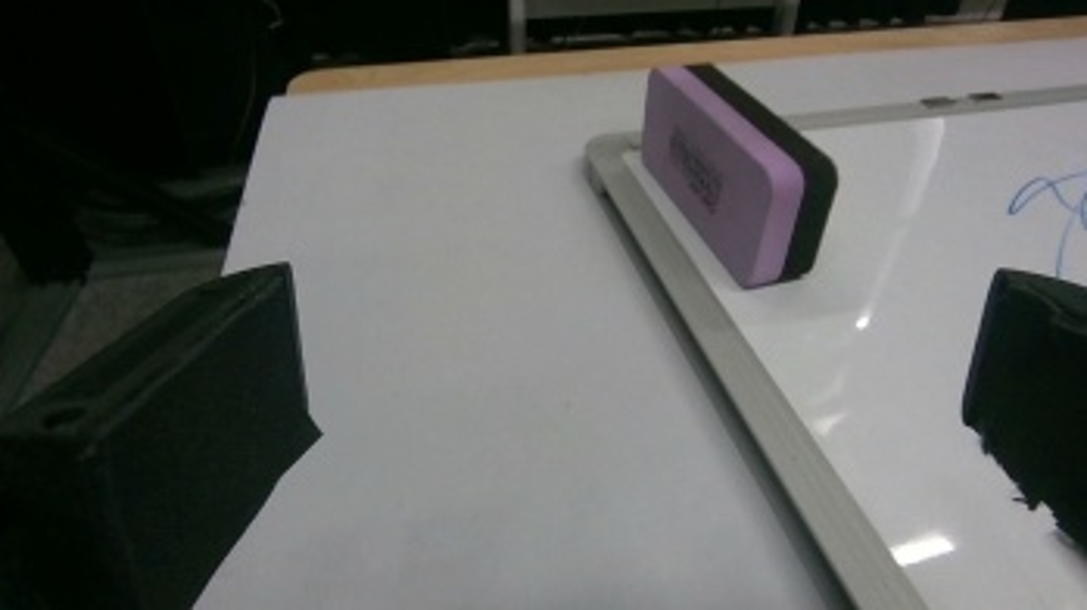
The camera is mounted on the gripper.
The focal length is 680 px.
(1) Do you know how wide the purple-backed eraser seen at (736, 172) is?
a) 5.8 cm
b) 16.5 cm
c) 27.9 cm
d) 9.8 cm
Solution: a
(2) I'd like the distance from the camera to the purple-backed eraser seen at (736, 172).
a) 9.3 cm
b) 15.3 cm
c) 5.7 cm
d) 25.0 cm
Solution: d
